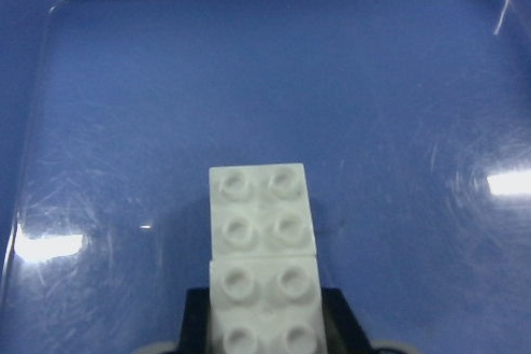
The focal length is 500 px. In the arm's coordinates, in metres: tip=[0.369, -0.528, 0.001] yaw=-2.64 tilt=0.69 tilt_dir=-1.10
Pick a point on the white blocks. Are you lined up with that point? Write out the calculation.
White blocks: pixel (264, 246)
Going straight down, the gripper lands at: (265, 323)
Gap right in the picture ≈ -0.002 m
Gap up in the picture ≈ 0.018 m
Picture right, in the arm's axes = (cos(yaw), sin(yaw)) = (cos(-2.64), sin(-2.64)) = (-0.877, -0.481)
Picture up, in the arm's axes = (-sin(yaw), cos(yaw)) = (0.481, -0.877)
Move = gap right × picture right + gap up × picture up = -0.002 × (-0.877, -0.481) + 0.018 × (0.481, -0.877) = (0.010, -0.015) m
Goal = tip + move = (0.369, -0.528) + (0.010, -0.015) = (0.379, -0.543) m
Length of the move = √(0.010² + (-0.015)²) = 0.018 m
Lined up (within 0.02 m)? 0.018 < 0.02, so yes
